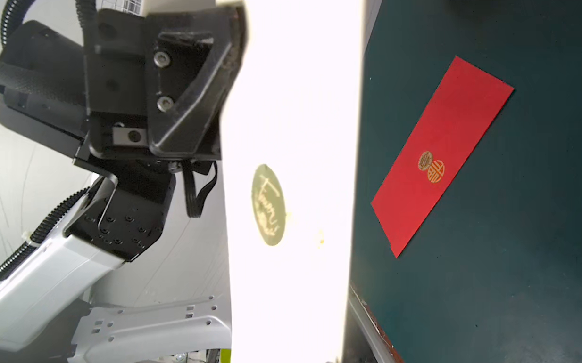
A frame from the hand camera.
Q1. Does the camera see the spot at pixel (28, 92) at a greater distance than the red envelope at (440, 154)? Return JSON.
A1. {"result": false}

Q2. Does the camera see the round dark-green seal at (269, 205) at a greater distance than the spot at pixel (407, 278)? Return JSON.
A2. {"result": false}

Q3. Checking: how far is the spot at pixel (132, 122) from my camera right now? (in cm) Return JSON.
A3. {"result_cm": 17.5}

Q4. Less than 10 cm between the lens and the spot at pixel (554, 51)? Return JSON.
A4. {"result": false}

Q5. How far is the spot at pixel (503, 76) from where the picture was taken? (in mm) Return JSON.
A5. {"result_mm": 297}

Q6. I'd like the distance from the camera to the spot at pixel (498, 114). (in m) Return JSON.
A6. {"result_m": 0.292}

